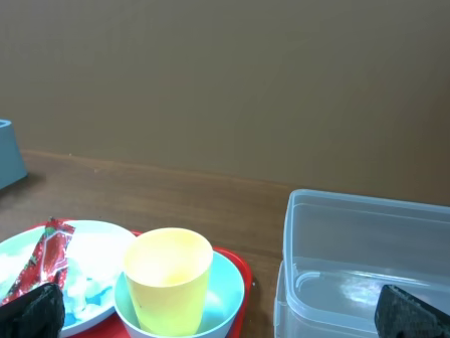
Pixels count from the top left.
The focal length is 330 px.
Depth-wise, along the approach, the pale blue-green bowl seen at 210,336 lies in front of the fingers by 12 cm.
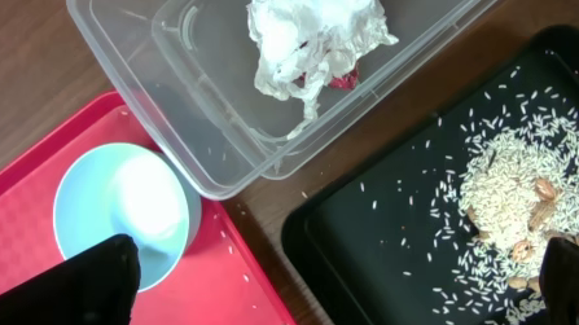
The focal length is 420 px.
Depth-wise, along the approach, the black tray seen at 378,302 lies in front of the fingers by 17 cm.
